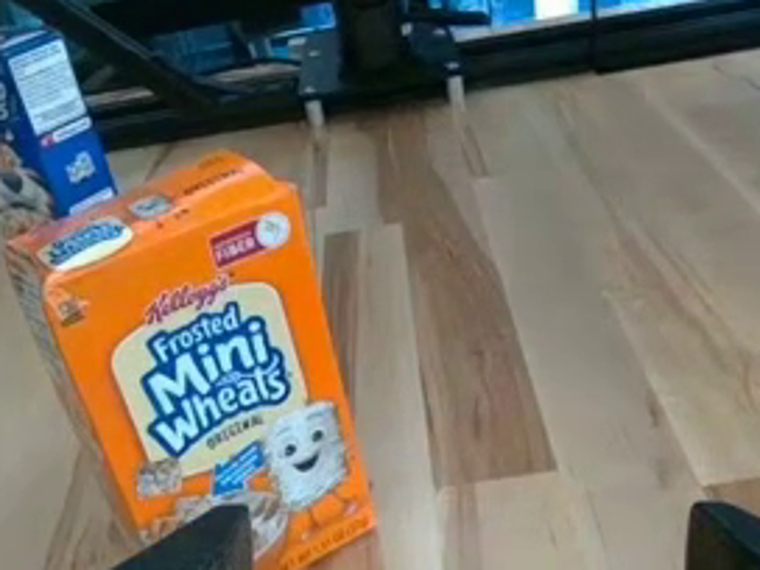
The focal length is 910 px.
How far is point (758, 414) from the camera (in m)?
0.327
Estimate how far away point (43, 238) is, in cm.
23.8
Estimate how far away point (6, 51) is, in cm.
47.6
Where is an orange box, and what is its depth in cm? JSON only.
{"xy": [169, 294], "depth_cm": 23.6}
